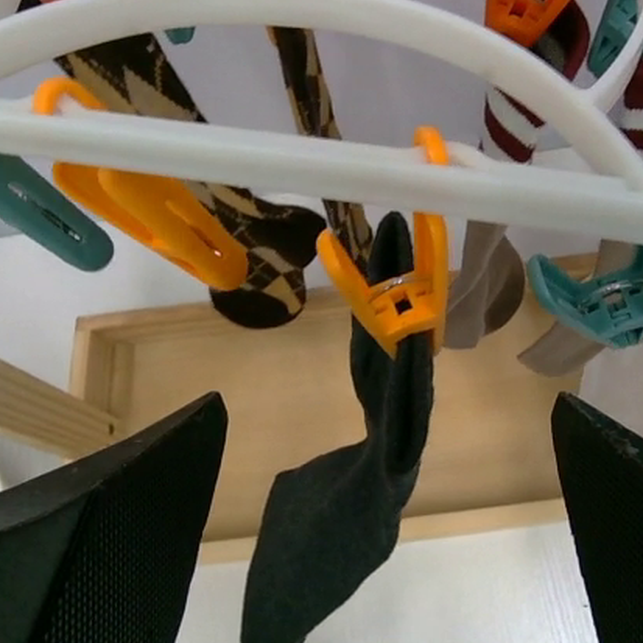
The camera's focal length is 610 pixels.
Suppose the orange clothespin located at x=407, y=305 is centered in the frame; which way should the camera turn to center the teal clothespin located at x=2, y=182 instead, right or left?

left

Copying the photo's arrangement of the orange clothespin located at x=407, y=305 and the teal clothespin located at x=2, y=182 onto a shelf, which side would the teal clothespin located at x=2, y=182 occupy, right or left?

left

